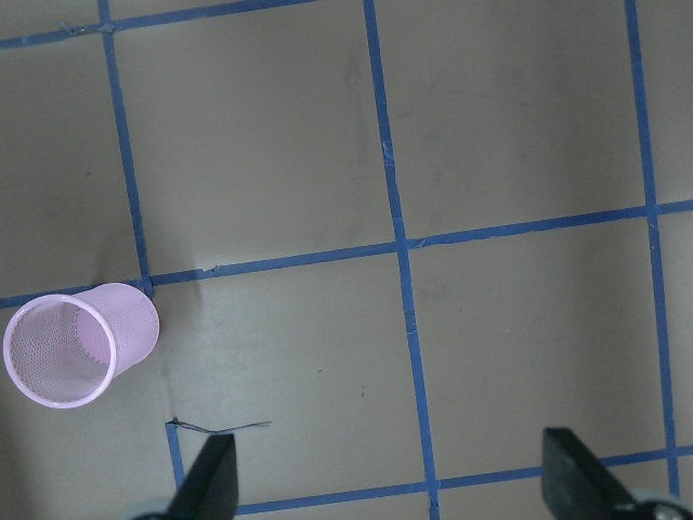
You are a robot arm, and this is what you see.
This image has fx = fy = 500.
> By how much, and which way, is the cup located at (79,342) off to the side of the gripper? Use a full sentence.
Centering the tool tip on the cup located at (79,342) calls for a sideways translation of 25.8cm to the left.
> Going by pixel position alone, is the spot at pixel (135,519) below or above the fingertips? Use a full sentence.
The spot at pixel (135,519) appears below the fingertips in the picture.
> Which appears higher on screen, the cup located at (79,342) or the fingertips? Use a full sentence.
The cup located at (79,342) is higher in the photo.
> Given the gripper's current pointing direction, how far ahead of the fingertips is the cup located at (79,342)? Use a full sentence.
Looking down the gripper's axis, the fingertips are behind the cup located at (79,342) by 28.8cm.
